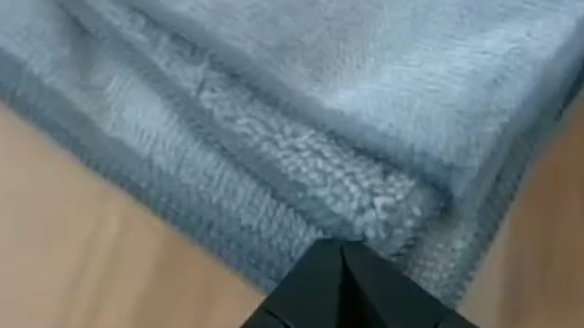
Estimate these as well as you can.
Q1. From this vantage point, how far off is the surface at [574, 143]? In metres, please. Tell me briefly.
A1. Looking through the camera, the surface at [574, 143] is about 0.127 metres away.

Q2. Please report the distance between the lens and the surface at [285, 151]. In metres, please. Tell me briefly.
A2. The surface at [285, 151] appears at a camera distance of 0.122 metres.

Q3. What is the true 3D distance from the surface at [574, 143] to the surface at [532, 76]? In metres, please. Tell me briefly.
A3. The estimated distance from the surface at [532, 76] to the surface at [574, 143] is 0.019 metres.

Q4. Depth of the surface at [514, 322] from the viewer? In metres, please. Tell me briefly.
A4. From the viewpoint of this photo, the surface at [514, 322] is 0.104 metres away.

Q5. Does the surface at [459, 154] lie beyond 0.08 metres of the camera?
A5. yep

